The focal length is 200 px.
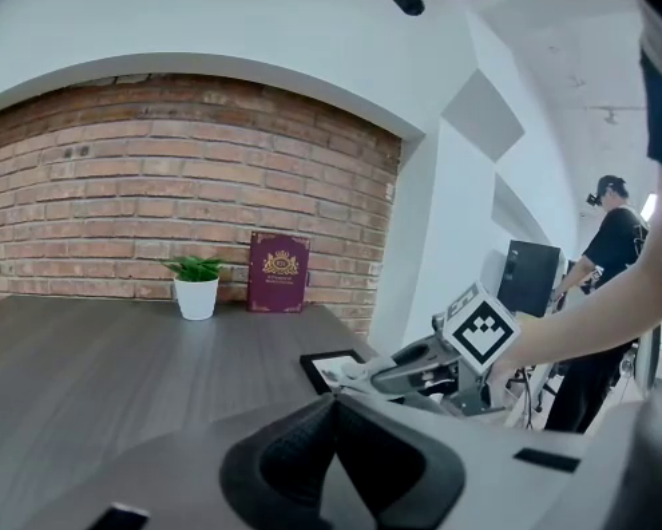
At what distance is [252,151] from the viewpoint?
21.90 inches

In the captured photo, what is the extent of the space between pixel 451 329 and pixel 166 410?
0.345m

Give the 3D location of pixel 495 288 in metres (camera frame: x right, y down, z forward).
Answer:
(1.178, 0.134, 1.205)

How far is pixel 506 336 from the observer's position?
16.5 cm

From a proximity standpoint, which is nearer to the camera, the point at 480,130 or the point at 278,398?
the point at 278,398

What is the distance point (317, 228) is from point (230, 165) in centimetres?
33.2

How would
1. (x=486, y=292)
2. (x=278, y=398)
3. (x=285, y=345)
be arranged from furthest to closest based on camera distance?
1. (x=285, y=345)
2. (x=278, y=398)
3. (x=486, y=292)

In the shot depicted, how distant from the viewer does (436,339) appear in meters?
0.249

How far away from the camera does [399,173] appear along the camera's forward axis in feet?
2.491

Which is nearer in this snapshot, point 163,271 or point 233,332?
point 233,332

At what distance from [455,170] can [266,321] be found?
0.791m

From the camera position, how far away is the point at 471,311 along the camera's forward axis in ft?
0.598

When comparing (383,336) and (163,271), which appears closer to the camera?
(163,271)

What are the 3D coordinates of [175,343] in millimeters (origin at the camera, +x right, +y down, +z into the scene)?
(-297, 141, 306)

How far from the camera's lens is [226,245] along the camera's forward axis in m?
0.563

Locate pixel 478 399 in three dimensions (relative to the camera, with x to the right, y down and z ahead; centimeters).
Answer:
(18.4, 15.9, 18.1)

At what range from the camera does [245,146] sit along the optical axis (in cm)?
54.6

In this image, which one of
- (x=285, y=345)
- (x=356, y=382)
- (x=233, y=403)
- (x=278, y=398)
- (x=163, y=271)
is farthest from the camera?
(x=163, y=271)

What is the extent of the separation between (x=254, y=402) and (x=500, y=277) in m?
1.687

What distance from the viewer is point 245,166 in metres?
0.556

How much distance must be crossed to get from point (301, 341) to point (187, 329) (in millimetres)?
254

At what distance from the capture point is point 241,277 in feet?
1.941

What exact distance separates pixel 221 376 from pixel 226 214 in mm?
460
